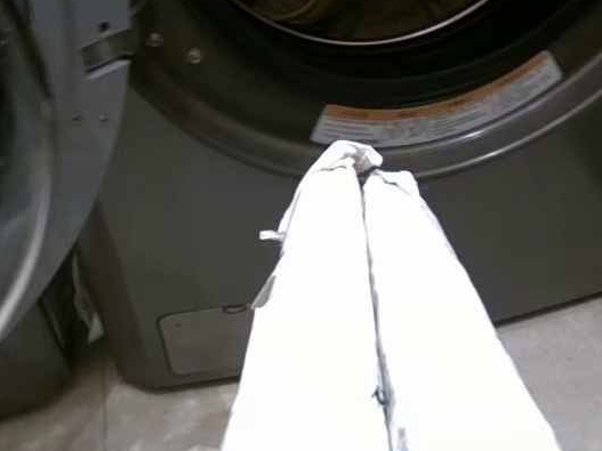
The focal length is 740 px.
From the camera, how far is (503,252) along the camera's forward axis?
2.724ft

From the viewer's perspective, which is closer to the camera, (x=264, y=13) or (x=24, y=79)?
(x=24, y=79)

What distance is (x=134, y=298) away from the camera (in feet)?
2.451

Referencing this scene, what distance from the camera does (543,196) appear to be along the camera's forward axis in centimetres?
78.5

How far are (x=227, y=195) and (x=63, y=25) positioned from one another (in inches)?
9.90

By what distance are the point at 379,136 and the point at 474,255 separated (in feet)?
0.636

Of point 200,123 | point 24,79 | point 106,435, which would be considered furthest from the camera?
point 106,435

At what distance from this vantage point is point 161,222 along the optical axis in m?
0.683

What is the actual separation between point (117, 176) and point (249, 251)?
15.6cm

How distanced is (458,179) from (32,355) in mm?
492

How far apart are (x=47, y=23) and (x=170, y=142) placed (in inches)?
7.45

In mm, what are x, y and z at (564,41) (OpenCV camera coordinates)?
(245, -172, 698)

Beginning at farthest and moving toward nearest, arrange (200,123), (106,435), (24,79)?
(106,435)
(200,123)
(24,79)

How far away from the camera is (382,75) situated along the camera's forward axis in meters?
0.691

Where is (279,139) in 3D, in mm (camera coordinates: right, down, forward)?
(-21, -78, 678)

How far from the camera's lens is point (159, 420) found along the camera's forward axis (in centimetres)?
85.6

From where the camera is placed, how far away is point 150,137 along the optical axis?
0.617 meters

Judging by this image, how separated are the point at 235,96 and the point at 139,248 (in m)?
0.173

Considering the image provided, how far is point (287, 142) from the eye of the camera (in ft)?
2.239

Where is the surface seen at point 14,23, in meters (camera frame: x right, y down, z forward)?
(-0.166, -0.117, 0.427)

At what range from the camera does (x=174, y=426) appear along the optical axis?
849 mm

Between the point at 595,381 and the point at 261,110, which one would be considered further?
the point at 595,381
